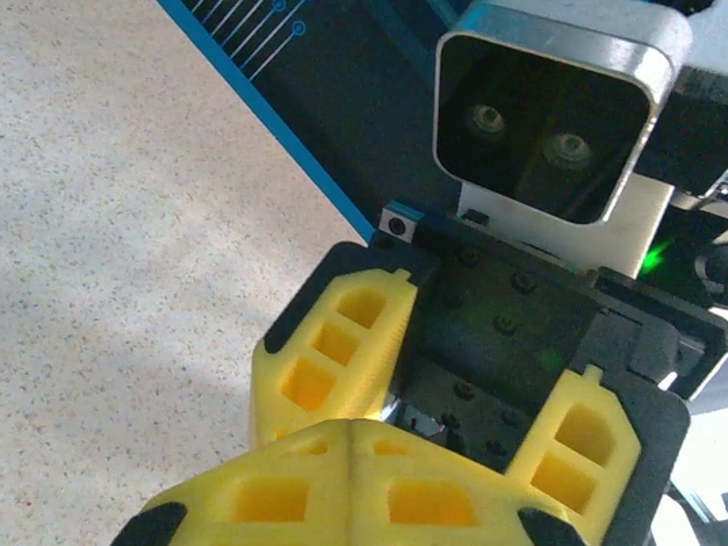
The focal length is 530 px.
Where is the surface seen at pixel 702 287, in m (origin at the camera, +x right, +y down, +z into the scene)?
(0.130, 0.005, 0.206)

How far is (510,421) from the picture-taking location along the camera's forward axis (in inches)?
6.16

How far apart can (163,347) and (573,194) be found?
0.319 metres

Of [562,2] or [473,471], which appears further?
[562,2]

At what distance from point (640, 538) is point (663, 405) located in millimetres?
29

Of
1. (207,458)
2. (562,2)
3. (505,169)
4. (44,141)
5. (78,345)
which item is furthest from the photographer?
(44,141)

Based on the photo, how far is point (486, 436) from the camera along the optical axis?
16.2cm

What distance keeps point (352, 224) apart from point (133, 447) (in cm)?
42.4

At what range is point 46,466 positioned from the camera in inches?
10.78

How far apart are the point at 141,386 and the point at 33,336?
0.072 metres

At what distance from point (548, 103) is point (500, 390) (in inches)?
3.32

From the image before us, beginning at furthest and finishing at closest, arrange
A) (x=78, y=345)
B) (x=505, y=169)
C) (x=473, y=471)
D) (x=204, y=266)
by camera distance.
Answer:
(x=204, y=266) > (x=78, y=345) > (x=505, y=169) > (x=473, y=471)

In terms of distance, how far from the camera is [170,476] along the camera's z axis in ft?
1.060

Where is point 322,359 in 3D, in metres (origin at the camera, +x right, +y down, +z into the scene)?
(-0.010, 0.020, 0.123)

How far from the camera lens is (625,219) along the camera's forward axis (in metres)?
0.134

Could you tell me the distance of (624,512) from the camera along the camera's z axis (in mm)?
103

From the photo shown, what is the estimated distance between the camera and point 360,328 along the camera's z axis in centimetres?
12.8

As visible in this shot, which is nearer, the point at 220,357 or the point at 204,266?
the point at 220,357

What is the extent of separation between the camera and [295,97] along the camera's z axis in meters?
0.677

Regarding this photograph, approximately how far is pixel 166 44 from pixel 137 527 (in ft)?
1.999

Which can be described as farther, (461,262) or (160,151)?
(160,151)

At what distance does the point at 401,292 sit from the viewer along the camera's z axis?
0.133m

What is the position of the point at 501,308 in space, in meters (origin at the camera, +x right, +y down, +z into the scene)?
(0.037, 0.010, 0.145)
